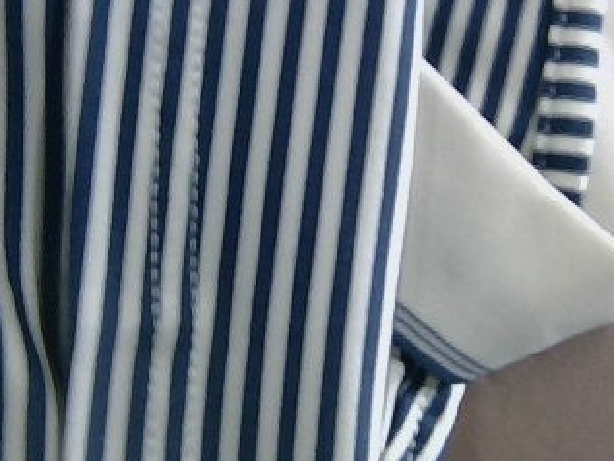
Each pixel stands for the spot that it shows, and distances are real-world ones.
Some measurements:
The distance separating the point at (x=407, y=49) and the point at (x=128, y=121) is roughly 1.9 inches.
The distance separating the point at (x=587, y=105) and the point at (x=409, y=270) is roughly 1.8 inches.
The distance separating the point at (x=126, y=229) and the point at (x=461, y=254) is roughly 2.3 inches.
The camera sees the point at (x=126, y=229) at a depth of 5.7 inches.
The point at (x=409, y=270) sits 6.1 inches from the camera.
The camera's distance to the point at (x=425, y=169) comes out to 6.1 inches.
The camera's distance to the point at (x=461, y=254) comes out to 6.1 inches.
